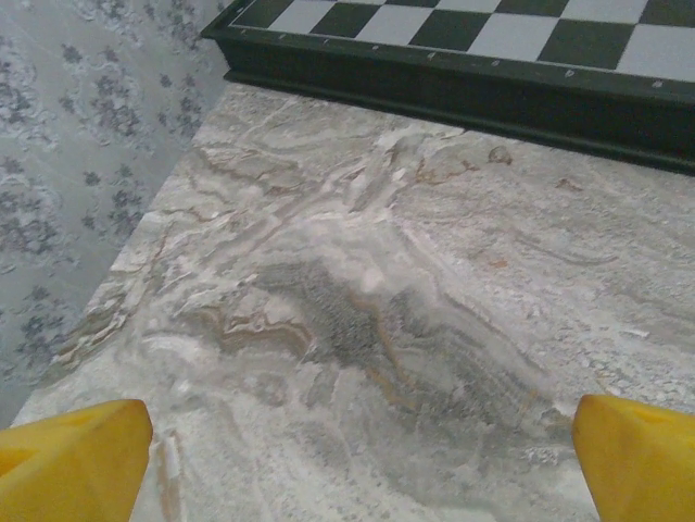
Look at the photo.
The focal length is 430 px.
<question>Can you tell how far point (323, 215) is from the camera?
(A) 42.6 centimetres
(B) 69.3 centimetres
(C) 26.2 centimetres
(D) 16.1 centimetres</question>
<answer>C</answer>
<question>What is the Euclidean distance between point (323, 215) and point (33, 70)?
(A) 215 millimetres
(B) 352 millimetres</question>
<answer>A</answer>
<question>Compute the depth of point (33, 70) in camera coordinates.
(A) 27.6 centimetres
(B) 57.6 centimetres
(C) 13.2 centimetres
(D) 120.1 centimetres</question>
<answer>A</answer>
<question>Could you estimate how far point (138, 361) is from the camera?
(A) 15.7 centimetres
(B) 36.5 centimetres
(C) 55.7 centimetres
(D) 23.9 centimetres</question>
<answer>D</answer>
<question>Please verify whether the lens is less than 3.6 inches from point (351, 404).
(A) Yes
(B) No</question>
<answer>B</answer>
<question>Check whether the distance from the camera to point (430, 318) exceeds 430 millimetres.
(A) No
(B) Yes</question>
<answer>A</answer>
